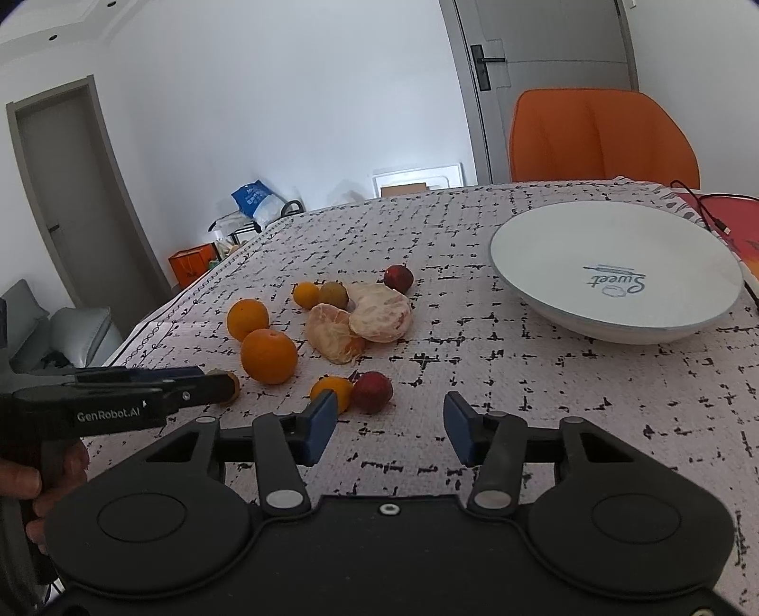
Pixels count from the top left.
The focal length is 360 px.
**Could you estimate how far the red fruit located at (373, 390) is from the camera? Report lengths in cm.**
Approximately 19.3 cm

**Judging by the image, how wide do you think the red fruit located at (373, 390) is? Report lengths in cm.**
Approximately 2.1 cm

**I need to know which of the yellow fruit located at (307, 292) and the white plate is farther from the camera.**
The yellow fruit

